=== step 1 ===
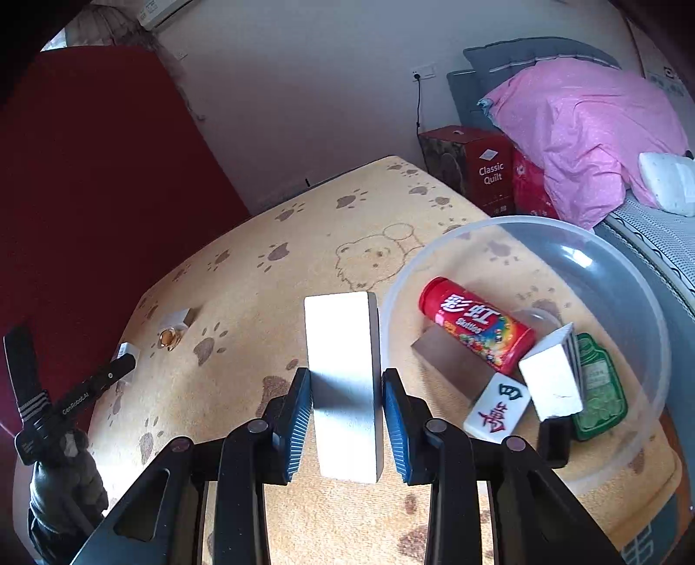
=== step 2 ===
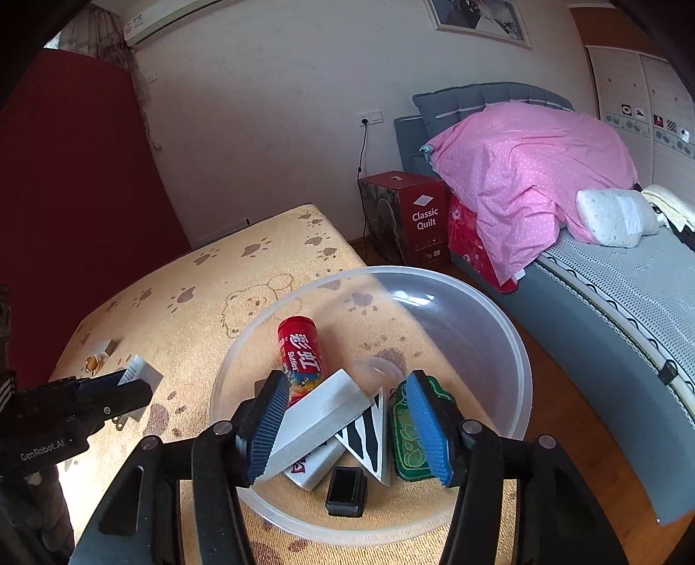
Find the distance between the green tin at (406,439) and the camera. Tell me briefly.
Roughly 135 mm.
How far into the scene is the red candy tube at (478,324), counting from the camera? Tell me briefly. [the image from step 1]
155 mm.
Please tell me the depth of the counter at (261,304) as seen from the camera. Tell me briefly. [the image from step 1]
Depth: 313 mm.
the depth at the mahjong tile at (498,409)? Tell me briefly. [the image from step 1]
It's roughly 127 mm from the lens.
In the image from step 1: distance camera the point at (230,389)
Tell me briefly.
The point at (230,389) sits about 240 mm away.
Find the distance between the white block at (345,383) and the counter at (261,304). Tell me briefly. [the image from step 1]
It's about 231 mm.
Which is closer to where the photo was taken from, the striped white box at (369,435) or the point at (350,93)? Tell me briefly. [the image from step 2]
The striped white box at (369,435), it seems.
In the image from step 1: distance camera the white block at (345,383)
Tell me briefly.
Approximately 109 mm.
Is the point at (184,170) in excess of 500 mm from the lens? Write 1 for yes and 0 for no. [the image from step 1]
1
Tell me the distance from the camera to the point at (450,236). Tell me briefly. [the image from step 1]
Somewhere near 219 mm.
